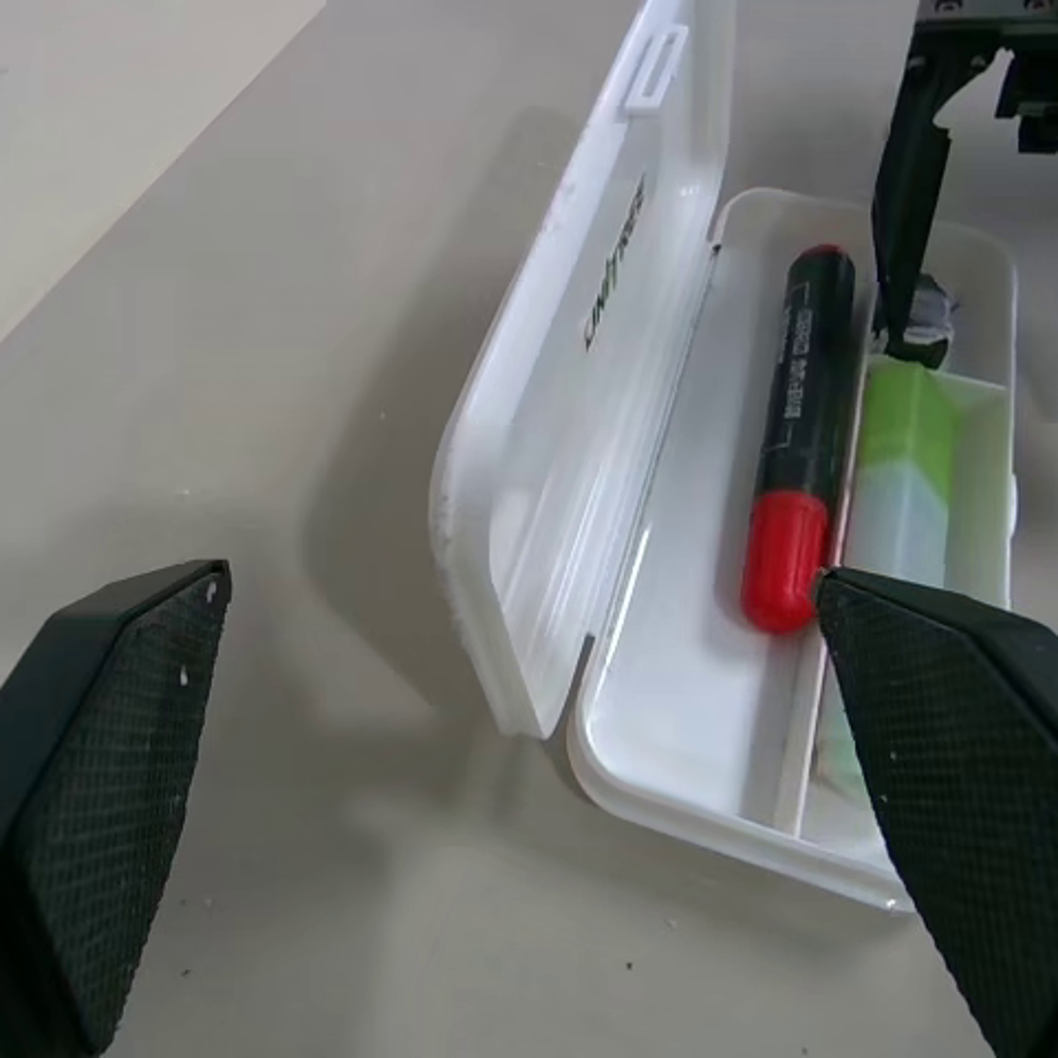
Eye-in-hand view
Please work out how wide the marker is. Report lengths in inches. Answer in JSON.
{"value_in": 0.7}
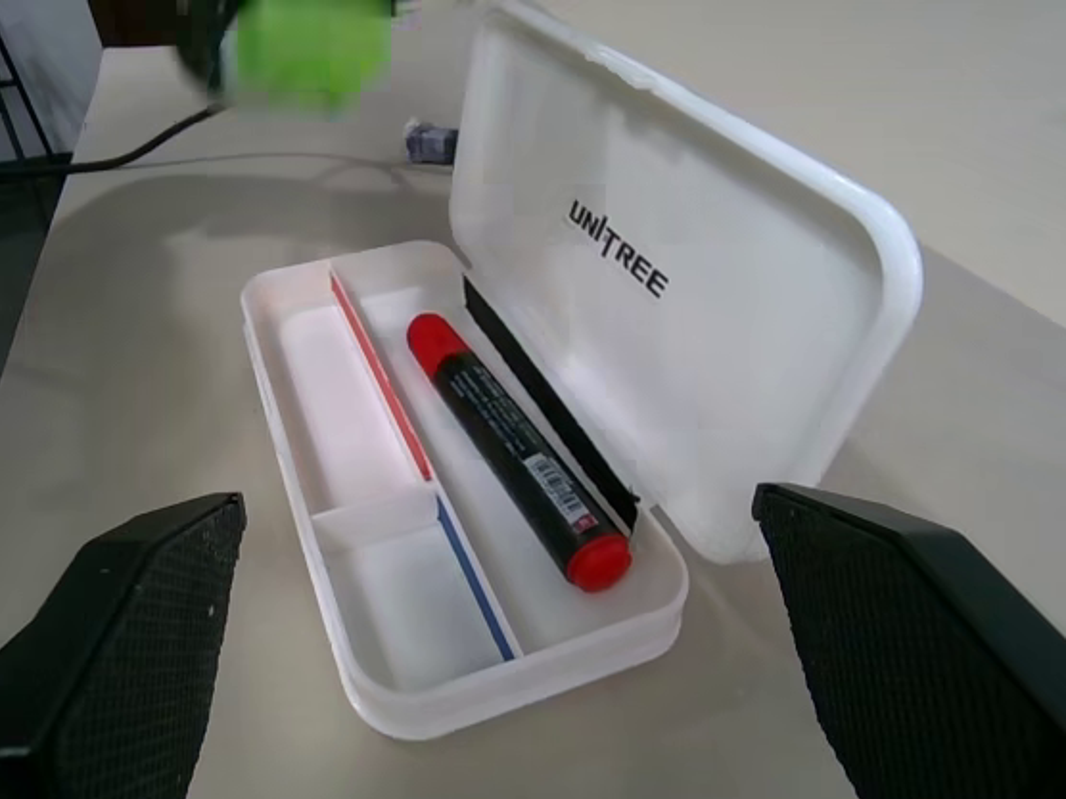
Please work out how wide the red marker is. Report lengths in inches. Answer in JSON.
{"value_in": 0.6}
